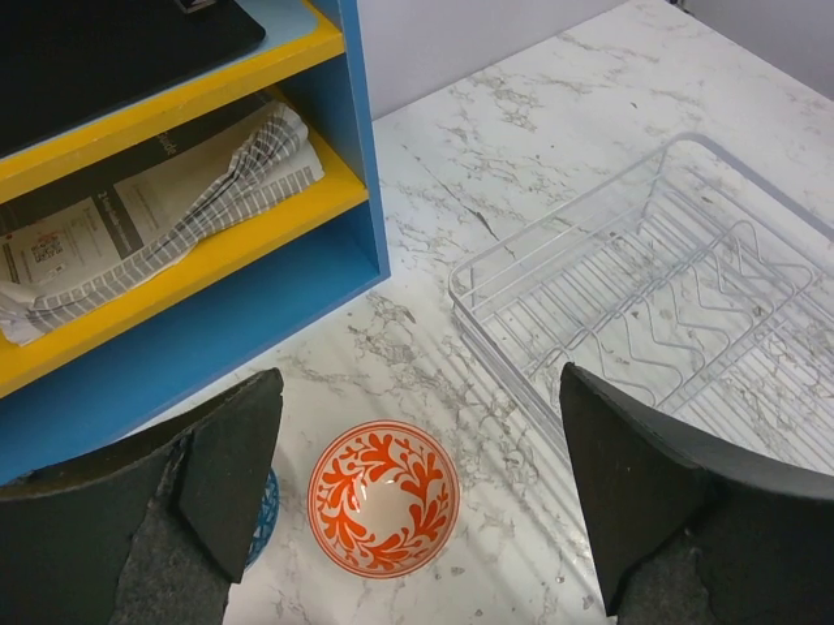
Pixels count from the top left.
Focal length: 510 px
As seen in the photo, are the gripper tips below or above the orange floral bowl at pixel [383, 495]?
above
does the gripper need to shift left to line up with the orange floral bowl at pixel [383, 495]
yes
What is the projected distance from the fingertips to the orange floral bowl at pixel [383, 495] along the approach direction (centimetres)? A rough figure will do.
8 centimetres
